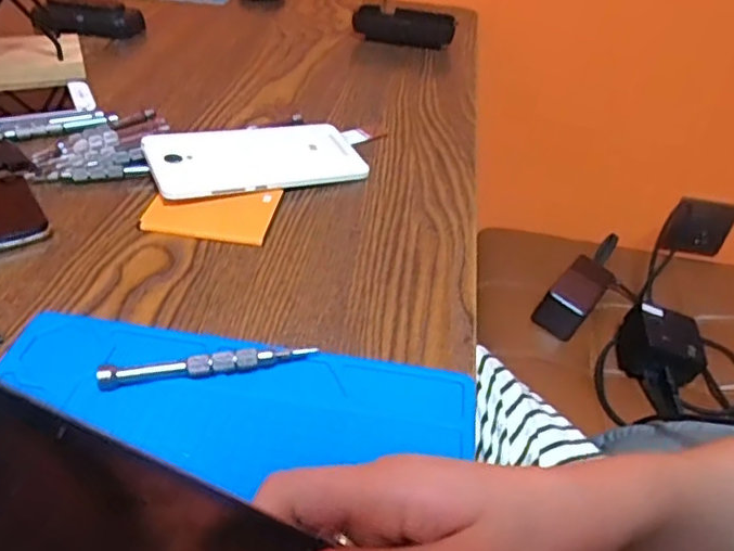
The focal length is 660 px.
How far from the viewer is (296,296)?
0.375 meters

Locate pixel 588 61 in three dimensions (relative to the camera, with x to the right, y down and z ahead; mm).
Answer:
(268, -260, 802)

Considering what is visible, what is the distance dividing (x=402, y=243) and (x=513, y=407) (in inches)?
7.64

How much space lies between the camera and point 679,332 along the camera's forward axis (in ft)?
2.492

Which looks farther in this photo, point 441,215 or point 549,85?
point 549,85

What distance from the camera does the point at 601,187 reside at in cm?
104.6

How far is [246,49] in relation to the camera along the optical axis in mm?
688

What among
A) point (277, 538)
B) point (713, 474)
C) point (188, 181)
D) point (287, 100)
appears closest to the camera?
point (277, 538)

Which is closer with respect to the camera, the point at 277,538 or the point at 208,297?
the point at 277,538

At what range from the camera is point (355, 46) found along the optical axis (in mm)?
704

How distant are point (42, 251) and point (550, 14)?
0.611 metres

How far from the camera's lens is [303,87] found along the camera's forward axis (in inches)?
23.84

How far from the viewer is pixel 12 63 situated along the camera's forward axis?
57.9cm

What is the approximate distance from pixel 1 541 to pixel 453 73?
0.610 m

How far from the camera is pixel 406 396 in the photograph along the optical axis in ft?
1.052

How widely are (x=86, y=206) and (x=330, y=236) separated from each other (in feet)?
0.535

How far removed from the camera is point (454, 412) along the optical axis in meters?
0.313

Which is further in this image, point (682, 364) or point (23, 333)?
point (682, 364)

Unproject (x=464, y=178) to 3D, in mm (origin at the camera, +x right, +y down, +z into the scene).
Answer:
(73, -73, 495)

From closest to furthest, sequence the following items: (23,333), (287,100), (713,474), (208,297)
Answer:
(713,474)
(23,333)
(208,297)
(287,100)

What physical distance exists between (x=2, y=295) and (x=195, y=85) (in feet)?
1.025

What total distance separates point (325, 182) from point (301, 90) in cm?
16.4

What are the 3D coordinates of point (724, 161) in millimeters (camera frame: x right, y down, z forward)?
(518, -166, 962)
